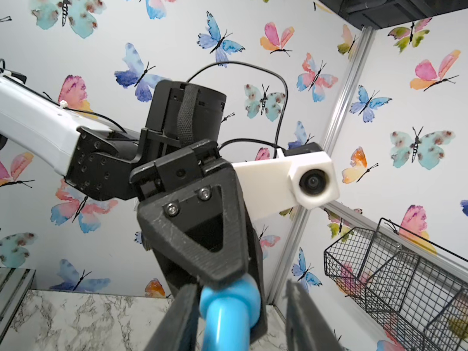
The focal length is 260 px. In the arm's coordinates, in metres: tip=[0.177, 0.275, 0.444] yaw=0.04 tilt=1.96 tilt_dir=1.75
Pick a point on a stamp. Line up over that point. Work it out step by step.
Stamp: pixel (225, 328)
Going straight down, the gripper lands at: (236, 300)
Offset right in the picture ≈ -0.002 m
Offset up in the picture ≈ -0.008 m
Picture right, in the arm's axes = (cos(yaw), sin(yaw)) = (cos(0.04), sin(0.04)) = (0.999, 0.040)
Picture up, in the arm's axes = (-sin(yaw), cos(yaw)) = (-0.040, 0.999)
Move = offset right × picture right + offset up × picture up = -0.002 × (0.999, 0.040) + (-0.008) × (-0.040, 0.999) = (-0.002, -0.008) m
Target = tip + move = (0.177, 0.275) + (-0.002, -0.008) = (0.175, 0.267) m
Distance to move = √((-0.002)² + (-0.008)²) = 0.008 m
Lined up before the move (within 0.02 m)? 0.008 < 0.02, so yes
